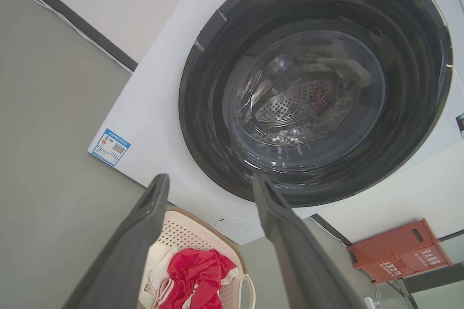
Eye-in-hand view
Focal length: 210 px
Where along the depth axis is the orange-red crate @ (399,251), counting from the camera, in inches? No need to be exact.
48
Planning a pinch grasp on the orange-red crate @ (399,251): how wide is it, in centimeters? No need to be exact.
29
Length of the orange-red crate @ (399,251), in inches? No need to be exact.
19
